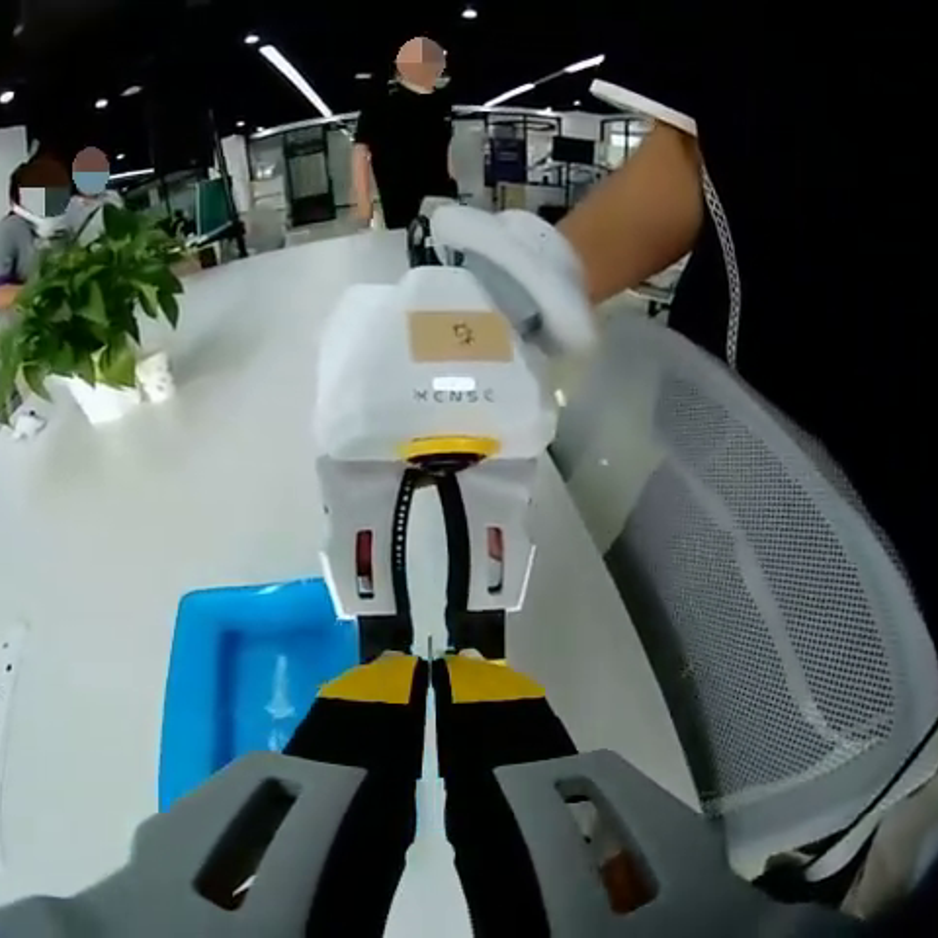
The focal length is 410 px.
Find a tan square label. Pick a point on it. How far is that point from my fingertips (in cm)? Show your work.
Where the fingertips would meet: at (438, 664), depth ≈ 11.6 cm
Tan square label: at (462, 337), depth ≈ 9.7 cm
Ahead = object depth − fingertip depth = 9.7 − 11.6 = -1.9 cm
Right of the fingertips ≈ 0.5 cm
Down from the fingertips ≈ -9.1 cm
Straight-line distance = √(ahead² + right² + down²) = √((-1.9)² + 0.5² + (-9.1)²) = 9.3 cm
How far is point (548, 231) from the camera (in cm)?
9.9
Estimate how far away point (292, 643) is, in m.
0.266
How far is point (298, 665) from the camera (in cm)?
25.3
